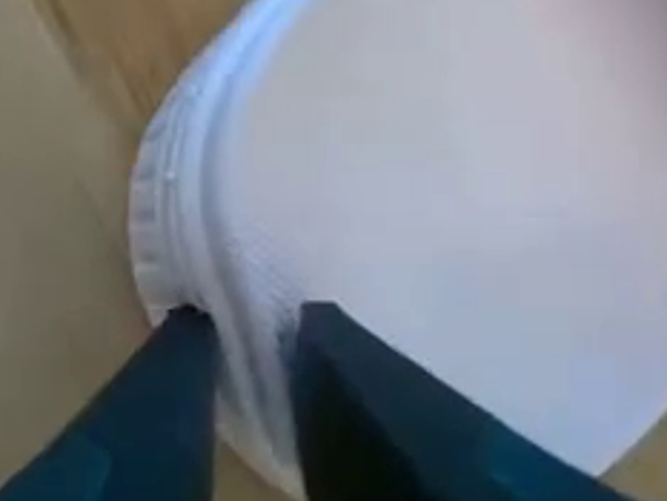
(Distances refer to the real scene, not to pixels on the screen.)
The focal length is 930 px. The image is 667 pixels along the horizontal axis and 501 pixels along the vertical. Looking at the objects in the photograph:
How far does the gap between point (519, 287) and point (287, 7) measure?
5.5 cm

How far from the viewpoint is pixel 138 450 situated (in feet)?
0.225

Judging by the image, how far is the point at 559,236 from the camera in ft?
0.493

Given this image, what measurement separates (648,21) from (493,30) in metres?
0.031

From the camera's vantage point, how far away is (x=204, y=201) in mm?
109

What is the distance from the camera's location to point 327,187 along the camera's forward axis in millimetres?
129

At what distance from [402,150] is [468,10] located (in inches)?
1.04

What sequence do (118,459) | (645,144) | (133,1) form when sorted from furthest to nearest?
(645,144)
(133,1)
(118,459)

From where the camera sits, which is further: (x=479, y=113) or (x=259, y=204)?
(x=479, y=113)

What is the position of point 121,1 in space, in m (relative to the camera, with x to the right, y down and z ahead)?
(-0.031, -0.037, 0.133)

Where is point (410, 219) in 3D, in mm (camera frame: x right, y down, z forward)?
(10, -5, 137)

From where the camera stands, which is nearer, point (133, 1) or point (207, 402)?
point (207, 402)

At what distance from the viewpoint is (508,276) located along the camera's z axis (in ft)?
0.474

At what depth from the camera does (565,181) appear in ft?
0.499

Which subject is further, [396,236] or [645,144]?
[645,144]

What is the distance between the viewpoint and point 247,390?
106mm

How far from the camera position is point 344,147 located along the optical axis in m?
0.132

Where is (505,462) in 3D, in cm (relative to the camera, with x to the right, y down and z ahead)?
(1.2, 1.5, 7.2)

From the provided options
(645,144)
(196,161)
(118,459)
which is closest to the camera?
(118,459)

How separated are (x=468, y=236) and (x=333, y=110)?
28mm

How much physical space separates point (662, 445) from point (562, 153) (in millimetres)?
52

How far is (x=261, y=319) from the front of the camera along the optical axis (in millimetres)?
106

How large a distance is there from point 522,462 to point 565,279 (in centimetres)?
8.2
